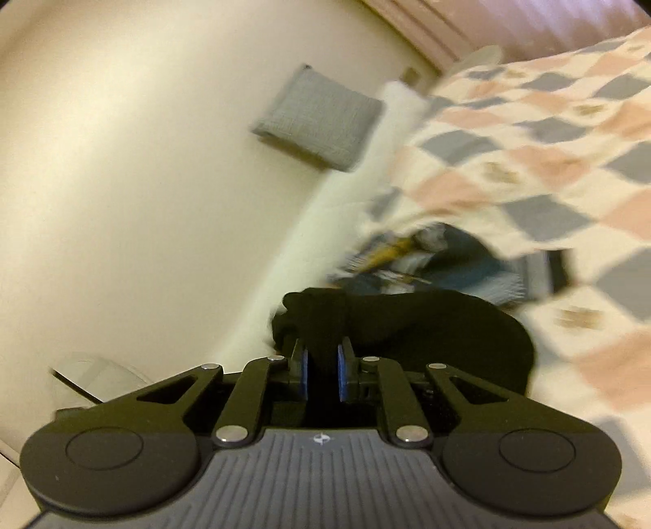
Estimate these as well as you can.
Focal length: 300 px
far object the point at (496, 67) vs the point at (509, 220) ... point at (496, 67)
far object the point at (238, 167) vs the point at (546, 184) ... point at (238, 167)
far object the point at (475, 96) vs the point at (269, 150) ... point at (269, 150)
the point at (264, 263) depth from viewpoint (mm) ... 1021
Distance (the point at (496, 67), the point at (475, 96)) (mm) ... 205
